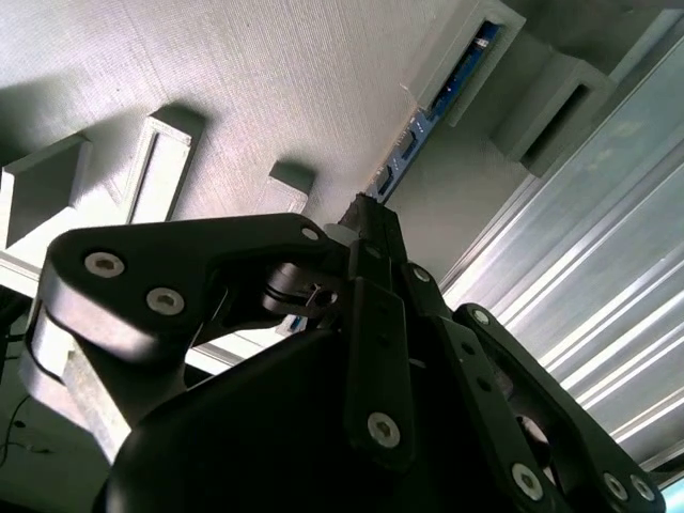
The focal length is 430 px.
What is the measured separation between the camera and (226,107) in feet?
0.514

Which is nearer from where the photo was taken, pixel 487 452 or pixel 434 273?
pixel 487 452

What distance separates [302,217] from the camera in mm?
124

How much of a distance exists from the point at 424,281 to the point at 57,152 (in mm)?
138

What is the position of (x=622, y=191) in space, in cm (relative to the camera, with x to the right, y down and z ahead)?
(11.7, -2.5, 17.4)

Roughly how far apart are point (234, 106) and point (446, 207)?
3.62 inches

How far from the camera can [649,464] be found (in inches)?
10.35

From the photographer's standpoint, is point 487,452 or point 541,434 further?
point 541,434

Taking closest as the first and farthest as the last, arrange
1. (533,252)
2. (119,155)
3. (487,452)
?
1. (487,452)
2. (119,155)
3. (533,252)

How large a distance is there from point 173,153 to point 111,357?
0.104 m

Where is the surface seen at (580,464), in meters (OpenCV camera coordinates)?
(0.050, 0.044, 0.088)

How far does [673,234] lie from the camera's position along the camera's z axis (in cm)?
18.4

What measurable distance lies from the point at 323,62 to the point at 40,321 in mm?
117

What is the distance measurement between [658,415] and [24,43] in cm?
35.4

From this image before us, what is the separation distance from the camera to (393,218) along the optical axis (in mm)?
152

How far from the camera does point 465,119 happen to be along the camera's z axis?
15.5 cm

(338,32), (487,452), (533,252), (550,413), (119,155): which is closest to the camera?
(487,452)

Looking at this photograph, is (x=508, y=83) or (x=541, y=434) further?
(x=508, y=83)

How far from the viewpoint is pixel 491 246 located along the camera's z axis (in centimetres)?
18.9

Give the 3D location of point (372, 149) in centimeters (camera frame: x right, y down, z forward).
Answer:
(1.2, -4.0, 16.3)

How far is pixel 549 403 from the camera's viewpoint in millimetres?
101

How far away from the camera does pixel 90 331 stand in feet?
0.231

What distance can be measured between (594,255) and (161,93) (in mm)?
194
